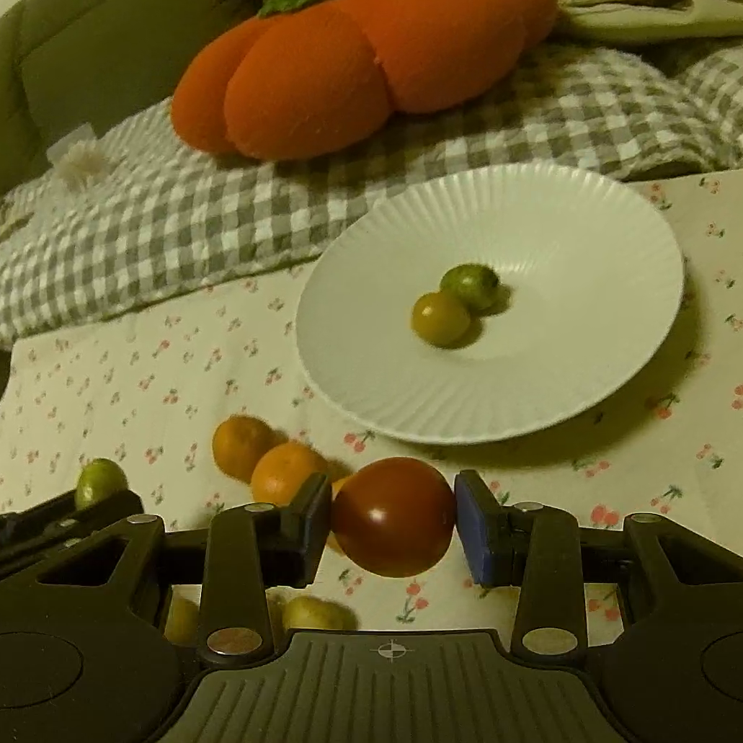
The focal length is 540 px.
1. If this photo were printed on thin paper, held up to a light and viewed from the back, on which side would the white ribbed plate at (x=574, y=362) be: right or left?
Left
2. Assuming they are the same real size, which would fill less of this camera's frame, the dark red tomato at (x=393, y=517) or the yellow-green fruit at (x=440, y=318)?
The yellow-green fruit
